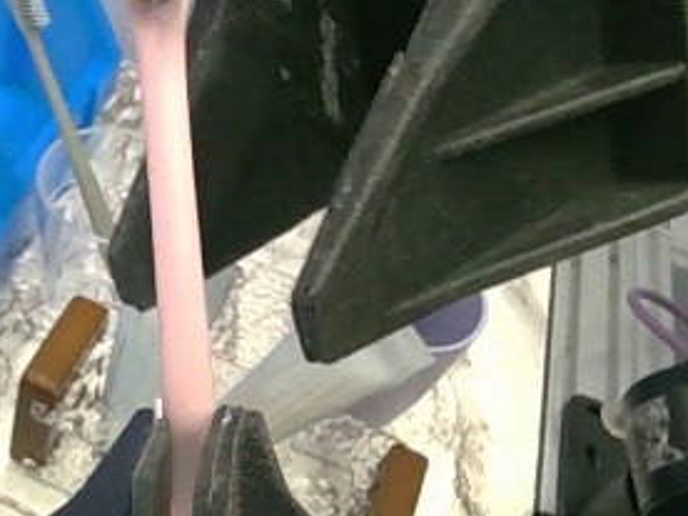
<question>For this image, determine the depth of the point at [330, 223]. In centimeters, please. Reply in plain English.</question>
<answer>Approximately 14.6 cm.</answer>
<question>Along the viewing direction, how far away is the point at [494, 400], in centimeters? Reply in plain English.</question>
<answer>Roughly 61.2 cm.</answer>
<question>If I drew a straight line from the point at [494, 400] to the point at [330, 223], how long would it be, in centimeters? Reply in plain English.</question>
<answer>Estimated: 48.5 cm.</answer>
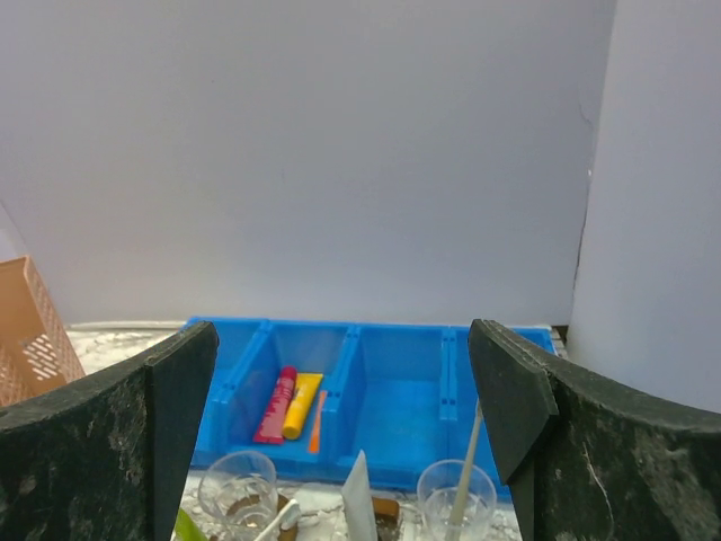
<question>For this image, determine the depth of the point at [58, 425]. In centimeters, please. Reply in plain English.</question>
<answer>Approximately 7.0 cm.</answer>
<question>Along the viewing direction, how far away is the point at [595, 42], in centimeters? Reply in plain English.</question>
<answer>Roughly 65.8 cm.</answer>
<question>If I drew a straight line from the point at [615, 258] to the point at [566, 291], how long would it be, in centimeters? Reply in plain English.</question>
<answer>Estimated: 18.9 cm.</answer>
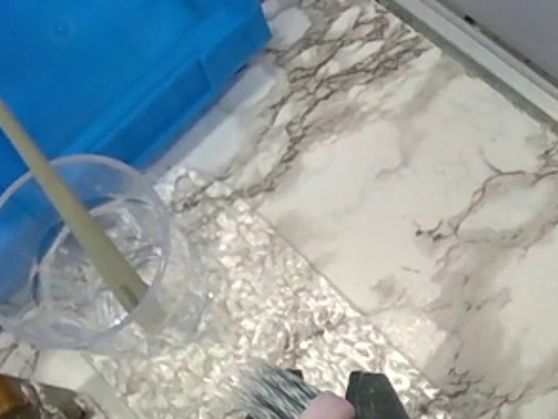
<question>For this image, determine the depth of the point at [456, 207]. In centimeters, please. Reply in plain English.</question>
<answer>Approximately 38.6 cm.</answer>
<question>Along the viewing direction, how far away is the point at [194, 71], in centimeters? Reply in plain English.</question>
<answer>Roughly 39.0 cm.</answer>
<question>If I drew a straight line from the point at [439, 120] to the point at [458, 63], how long would it be, in centimeters? Reply in plain English.</question>
<answer>Estimated: 3.5 cm.</answer>
